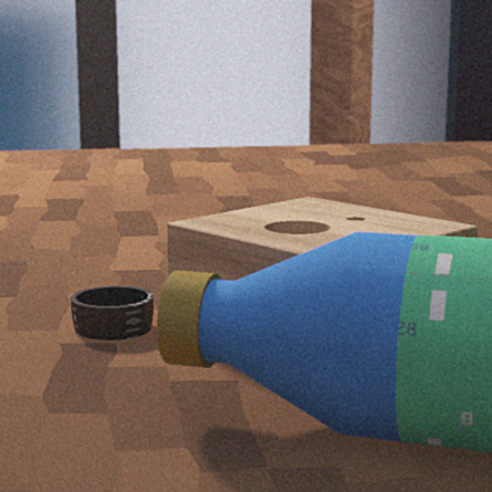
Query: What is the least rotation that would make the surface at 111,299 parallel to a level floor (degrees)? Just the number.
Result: 87
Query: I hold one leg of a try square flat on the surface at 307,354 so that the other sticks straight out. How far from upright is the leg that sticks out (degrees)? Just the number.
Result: 88
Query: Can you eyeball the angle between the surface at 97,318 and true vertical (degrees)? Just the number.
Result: 2
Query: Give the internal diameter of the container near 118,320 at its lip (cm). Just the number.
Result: 2.9
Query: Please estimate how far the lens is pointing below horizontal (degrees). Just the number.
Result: 13
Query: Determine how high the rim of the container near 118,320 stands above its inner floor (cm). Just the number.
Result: 1.0
